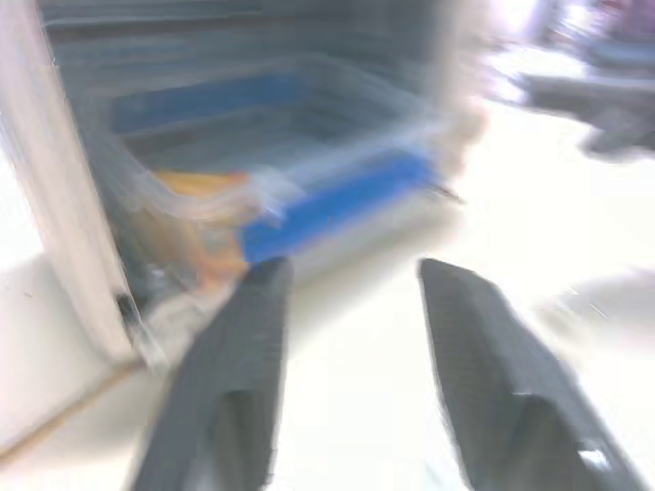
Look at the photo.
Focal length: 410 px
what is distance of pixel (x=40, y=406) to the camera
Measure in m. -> Somewhere near 0.179 meters.
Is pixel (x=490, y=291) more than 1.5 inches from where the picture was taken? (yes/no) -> Yes.
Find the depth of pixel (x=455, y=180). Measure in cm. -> 36.1 centimeters.
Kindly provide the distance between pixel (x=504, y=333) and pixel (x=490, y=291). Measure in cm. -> Close to 1.2 centimeters.
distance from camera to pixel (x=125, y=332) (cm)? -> 19.6 centimeters from the camera.
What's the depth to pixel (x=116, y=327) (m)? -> Pixel (x=116, y=327) sits about 0.194 meters away.
